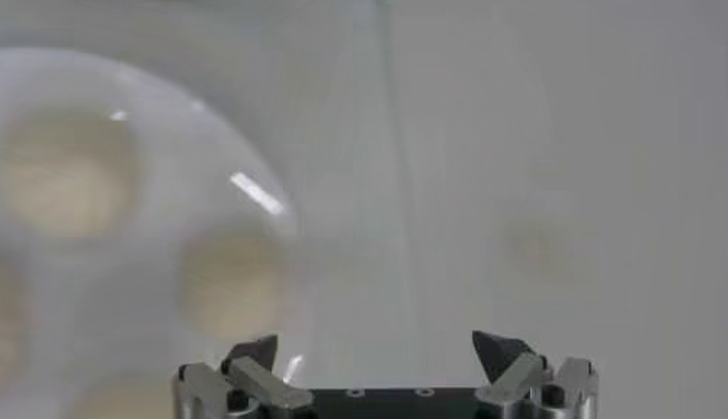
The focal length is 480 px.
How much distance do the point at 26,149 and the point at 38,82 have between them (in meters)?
0.044

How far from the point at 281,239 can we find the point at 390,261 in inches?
5.90

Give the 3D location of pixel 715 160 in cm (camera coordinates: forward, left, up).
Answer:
(35.7, -26.0, 3.6)

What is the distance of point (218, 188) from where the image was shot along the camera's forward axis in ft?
1.237

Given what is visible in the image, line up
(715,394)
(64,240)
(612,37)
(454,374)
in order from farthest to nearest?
(454,374) → (612,37) → (715,394) → (64,240)

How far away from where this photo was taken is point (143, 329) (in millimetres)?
321

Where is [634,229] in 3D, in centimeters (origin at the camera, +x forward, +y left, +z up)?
(39.2, -22.1, -1.6)

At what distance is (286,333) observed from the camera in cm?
39.5

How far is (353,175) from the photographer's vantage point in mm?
503

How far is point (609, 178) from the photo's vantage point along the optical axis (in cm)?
40.7

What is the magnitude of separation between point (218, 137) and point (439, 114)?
0.249m

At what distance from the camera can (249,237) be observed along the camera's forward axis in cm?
38.8

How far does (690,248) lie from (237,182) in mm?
355

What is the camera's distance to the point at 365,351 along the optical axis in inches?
18.22

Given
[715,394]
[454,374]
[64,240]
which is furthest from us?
[454,374]

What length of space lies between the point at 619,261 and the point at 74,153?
1.379ft

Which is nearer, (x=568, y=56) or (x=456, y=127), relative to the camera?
(x=568, y=56)

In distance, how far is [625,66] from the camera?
40.5cm

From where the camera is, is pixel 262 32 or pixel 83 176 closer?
pixel 83 176

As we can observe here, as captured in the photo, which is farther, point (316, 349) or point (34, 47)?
point (316, 349)

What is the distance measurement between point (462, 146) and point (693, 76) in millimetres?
203

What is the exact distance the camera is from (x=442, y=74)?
20.63 inches

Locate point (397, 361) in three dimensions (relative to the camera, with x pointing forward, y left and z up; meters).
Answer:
(0.491, -0.035, -0.158)
